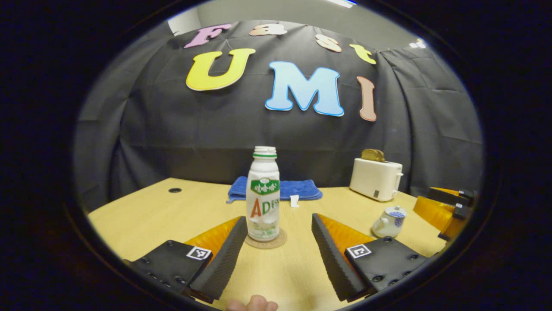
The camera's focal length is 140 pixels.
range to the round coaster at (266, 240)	23 centimetres
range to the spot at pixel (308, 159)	57 centimetres
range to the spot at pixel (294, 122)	55 centimetres
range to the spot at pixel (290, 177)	59 centimetres
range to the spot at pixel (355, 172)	52 centimetres
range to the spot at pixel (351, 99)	57 centimetres
